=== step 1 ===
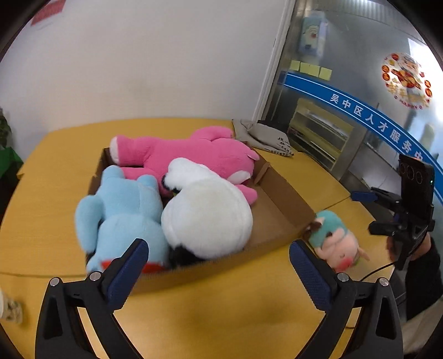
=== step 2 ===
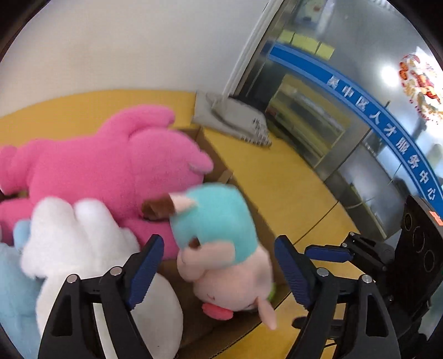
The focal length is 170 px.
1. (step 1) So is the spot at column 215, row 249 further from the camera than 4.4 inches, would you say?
Yes
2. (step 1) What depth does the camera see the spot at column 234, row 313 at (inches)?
9.2
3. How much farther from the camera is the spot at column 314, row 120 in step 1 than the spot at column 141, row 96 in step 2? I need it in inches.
12.1
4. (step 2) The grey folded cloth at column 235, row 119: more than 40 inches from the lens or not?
No
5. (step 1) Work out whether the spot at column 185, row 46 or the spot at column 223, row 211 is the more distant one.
spot at column 185, row 46
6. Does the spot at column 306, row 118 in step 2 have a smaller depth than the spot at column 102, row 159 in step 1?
No
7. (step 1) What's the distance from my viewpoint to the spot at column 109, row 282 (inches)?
2.6
